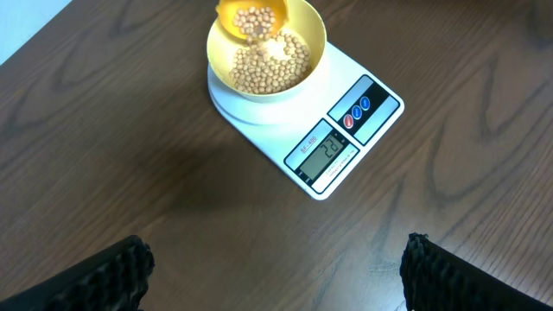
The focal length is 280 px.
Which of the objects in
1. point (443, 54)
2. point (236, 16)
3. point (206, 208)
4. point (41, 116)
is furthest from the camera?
point (41, 116)

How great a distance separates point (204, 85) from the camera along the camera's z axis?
0.366m

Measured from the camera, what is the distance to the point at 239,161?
33.4 cm

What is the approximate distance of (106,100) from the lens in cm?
37.5

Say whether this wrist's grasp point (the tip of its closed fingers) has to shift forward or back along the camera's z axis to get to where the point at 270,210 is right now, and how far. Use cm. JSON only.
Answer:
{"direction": "forward", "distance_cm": 22.1}

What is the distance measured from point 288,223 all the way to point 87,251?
23.6cm

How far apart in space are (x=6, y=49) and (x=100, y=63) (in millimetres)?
148

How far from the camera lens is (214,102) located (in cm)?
32.7

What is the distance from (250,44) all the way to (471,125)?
26.9 cm

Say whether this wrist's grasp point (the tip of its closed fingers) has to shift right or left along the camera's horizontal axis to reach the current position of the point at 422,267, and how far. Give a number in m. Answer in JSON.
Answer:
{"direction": "right", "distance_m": 0.047}

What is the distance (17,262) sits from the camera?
32.9 centimetres

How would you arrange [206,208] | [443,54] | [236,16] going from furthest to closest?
[443,54] → [206,208] → [236,16]

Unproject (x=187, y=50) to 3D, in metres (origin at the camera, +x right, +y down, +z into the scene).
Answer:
(-0.126, -0.144, 0.383)

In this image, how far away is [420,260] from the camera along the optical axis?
0.090 metres

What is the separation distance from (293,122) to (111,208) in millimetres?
240

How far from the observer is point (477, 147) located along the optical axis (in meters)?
0.313

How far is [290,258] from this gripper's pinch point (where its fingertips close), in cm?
22.0

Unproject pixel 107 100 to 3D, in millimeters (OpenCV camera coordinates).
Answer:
(-230, -74, 375)

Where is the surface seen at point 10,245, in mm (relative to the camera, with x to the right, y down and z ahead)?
(-322, 108, 335)

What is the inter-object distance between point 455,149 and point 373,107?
0.104m

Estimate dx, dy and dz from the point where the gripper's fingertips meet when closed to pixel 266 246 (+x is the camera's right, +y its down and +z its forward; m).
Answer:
(-0.012, 0.066, 0.211)

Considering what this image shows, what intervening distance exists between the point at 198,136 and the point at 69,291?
293mm

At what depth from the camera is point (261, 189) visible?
0.323 meters

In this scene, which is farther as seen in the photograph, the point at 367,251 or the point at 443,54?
the point at 443,54

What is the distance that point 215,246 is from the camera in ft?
1.021

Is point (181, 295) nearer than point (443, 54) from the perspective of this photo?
Yes

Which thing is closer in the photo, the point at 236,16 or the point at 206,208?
the point at 236,16
